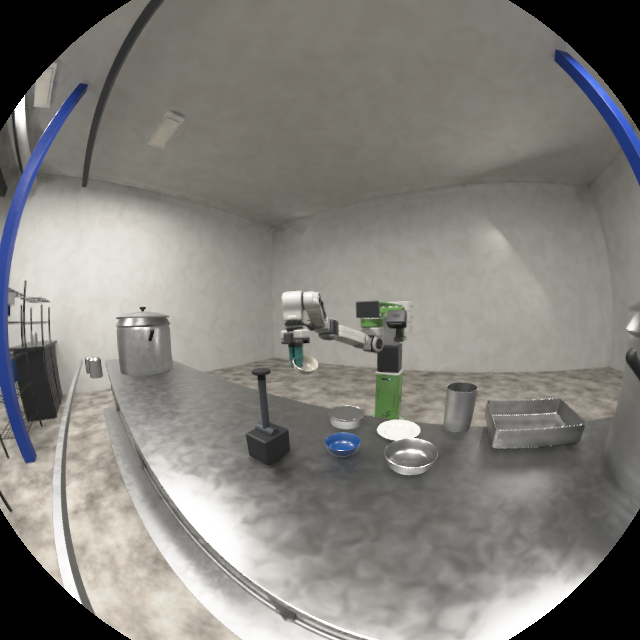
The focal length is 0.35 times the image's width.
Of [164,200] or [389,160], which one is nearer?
[389,160]

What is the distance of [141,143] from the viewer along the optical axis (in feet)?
7.127

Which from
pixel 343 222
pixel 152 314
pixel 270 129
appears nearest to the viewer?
pixel 152 314

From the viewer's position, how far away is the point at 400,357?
1645 millimetres

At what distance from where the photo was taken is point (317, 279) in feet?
21.366

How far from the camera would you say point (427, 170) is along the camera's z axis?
12.571 ft

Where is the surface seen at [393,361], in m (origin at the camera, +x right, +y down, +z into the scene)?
(0.552, 0.312, 1.600)

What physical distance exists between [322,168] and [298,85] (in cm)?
226.3

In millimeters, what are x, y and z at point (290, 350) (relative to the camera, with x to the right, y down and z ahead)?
(-105, 109, 789)

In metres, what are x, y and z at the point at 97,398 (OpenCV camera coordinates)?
(-4.131, 1.457, 2.490)

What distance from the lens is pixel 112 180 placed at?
274.2cm

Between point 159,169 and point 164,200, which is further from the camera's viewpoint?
point 164,200

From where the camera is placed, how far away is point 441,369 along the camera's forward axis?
468.8 centimetres

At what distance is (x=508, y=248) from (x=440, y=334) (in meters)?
2.695

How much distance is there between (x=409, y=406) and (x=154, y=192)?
277.90 inches

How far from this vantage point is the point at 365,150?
3.428 metres

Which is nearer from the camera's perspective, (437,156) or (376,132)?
(376,132)

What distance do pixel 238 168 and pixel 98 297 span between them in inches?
159.26

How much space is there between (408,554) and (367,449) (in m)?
0.457

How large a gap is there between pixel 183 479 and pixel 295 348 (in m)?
0.594

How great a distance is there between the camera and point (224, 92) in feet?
5.785

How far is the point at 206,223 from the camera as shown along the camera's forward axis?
5260 millimetres

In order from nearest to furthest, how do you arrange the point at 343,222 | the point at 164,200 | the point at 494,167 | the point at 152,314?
1. the point at 152,314
2. the point at 494,167
3. the point at 164,200
4. the point at 343,222
